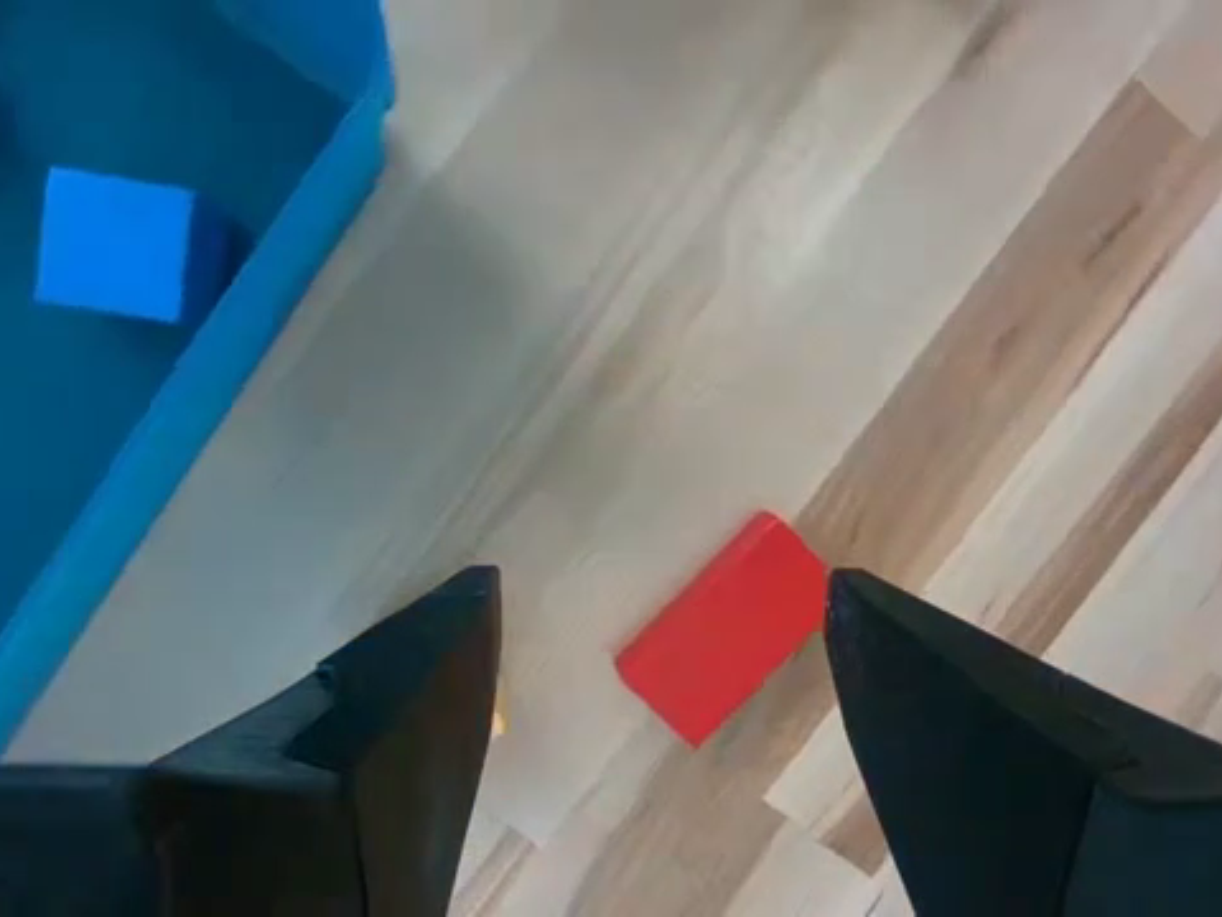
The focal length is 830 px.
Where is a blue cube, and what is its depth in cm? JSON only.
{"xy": [136, 243], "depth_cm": 17.7}
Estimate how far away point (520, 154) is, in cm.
21.4
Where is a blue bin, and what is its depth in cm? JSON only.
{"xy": [1, 421], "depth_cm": 20.5}
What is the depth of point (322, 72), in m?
0.203
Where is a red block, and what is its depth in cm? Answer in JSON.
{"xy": [737, 622], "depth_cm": 21.9}
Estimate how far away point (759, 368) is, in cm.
22.6
